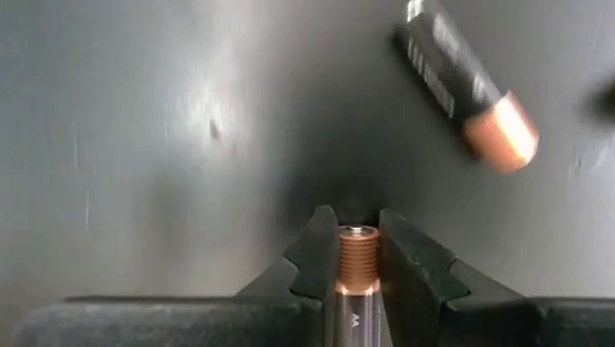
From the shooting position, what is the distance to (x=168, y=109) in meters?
0.112

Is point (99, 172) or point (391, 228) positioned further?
point (99, 172)

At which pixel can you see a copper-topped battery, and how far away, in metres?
(355, 263), 0.097 metres

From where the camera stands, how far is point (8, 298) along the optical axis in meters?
0.127

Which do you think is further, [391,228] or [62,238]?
[62,238]

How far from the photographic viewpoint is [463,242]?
119 mm

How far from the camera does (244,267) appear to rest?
0.122 m

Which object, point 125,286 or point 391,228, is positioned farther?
point 125,286

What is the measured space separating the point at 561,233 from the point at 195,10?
135mm

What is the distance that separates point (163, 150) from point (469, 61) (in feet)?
0.312

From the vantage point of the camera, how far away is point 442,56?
0.339ft

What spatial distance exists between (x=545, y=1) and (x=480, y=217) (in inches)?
2.66

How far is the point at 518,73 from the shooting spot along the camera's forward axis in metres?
0.107

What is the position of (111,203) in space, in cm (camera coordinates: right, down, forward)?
(-6.2, 1.0, 11.9)

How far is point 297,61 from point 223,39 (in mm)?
22

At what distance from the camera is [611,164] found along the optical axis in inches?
4.48

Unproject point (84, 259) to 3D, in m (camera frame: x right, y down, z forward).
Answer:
(-0.073, 0.028, 0.123)

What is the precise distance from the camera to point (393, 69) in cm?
10.8
